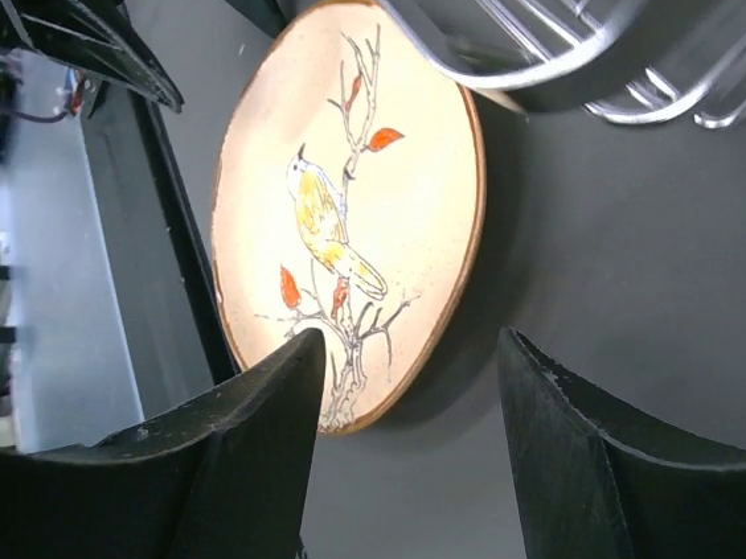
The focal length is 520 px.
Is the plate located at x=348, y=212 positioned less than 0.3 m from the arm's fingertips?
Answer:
yes
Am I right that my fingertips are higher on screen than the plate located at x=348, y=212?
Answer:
no
